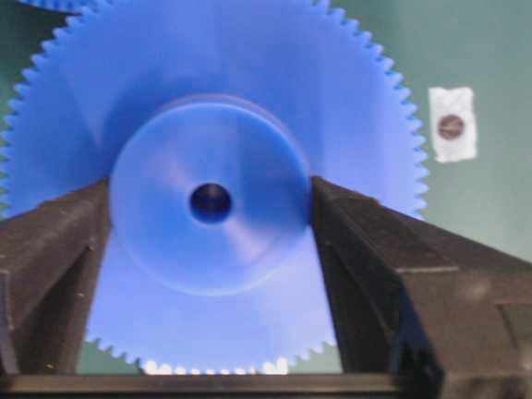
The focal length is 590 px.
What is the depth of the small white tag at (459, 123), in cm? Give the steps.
Physical size: about 1.8 cm
Edges: (431, 125), (475, 122)
Apparent size = sqrt((475 - 431)^2 + (125 - 122)^2) = 44 px
Distance = focal length * physical size / apparent size = 590 * 1.8 / 44 = 24.1 cm
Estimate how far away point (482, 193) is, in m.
0.266
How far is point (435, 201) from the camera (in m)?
0.268
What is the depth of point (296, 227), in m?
0.159
